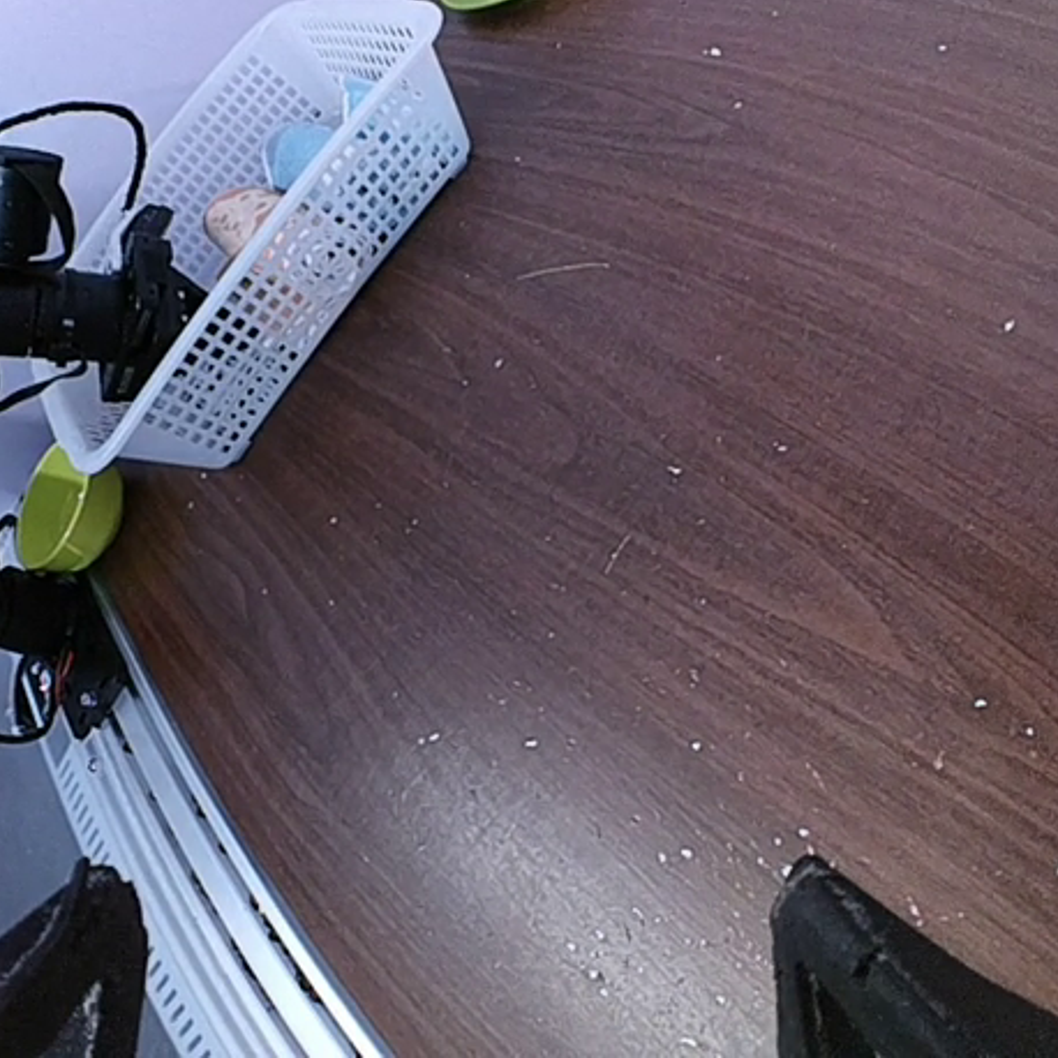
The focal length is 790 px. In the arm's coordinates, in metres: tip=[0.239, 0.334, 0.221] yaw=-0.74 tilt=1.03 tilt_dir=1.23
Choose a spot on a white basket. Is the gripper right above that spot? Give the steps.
White basket: pixel (273, 306)
Where the gripper would land: (774, 874)
Gap right in the picture ≈ -0.207 m
Gap up in the picture ≈ 0.316 m
Picture right, in the arm's axes = (cos(yaw), sin(yaw)) = (cos(-0.74), sin(-0.74)) = (0.738, -0.674)
Picture up, in the arm's axes = (-sin(yaw), cos(yaw)) = (0.674, 0.738)
Move = gap right · picture right + gap up · picture up = -0.207 · (0.738, -0.674) + 0.316 · (0.674, 0.738) = (0.060, 0.373) m
New position = tip + move = (0.239, 0.334) + (0.060, 0.373) = (0.299, 0.707) m
Length of the move = √(0.060² + 0.373²) = 0.378 m
Lined up (within 0.02 m)? 0.378 ≥ 0.02, so no
